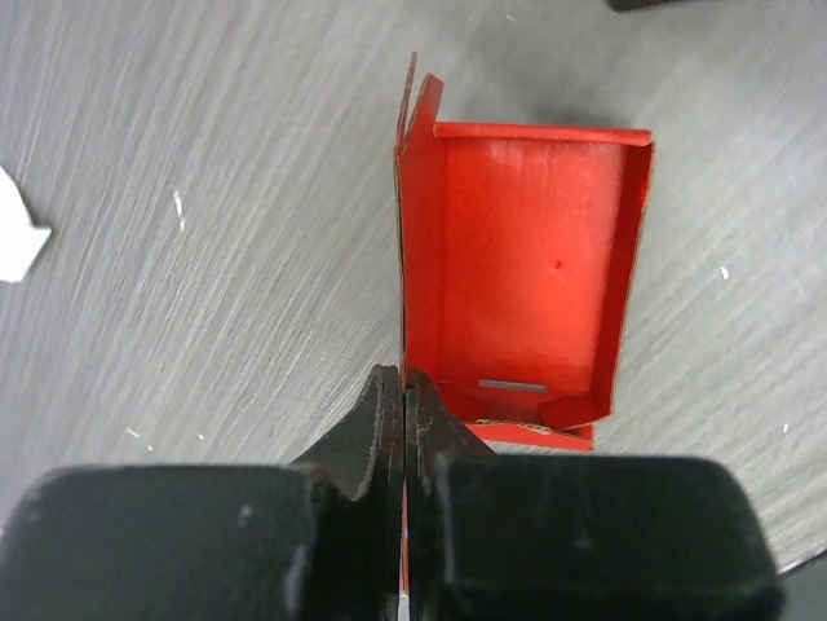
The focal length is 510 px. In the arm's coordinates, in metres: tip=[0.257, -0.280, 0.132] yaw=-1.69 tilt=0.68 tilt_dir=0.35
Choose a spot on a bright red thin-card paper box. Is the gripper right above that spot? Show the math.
Bright red thin-card paper box: pixel (530, 285)
Where the gripper would land: (479, 295)
Gap right in the image ≈ 0.023 m
Gap up in the image ≈ 0.007 m
Image right, in the arm's axes = (cos(yaw), sin(yaw)) = (cos(-1.69), sin(-1.69)) = (-0.119, -0.993)
Image up, in the arm's axes = (-sin(yaw), cos(yaw)) = (0.993, -0.119)
Move = gap right * image right + gap up * image up = 0.023 * (-0.119, -0.993) + 0.007 * (0.993, -0.119) = (0.004, -0.024) m
New position = tip + move = (0.257, -0.280) + (0.004, -0.024) = (0.261, -0.304) m
Length of the move = sqrt(0.004^2 + (-0.024)^2) = 0.024 m
Lined up (within 0.02 m)? 0.024 >= 0.02, so no
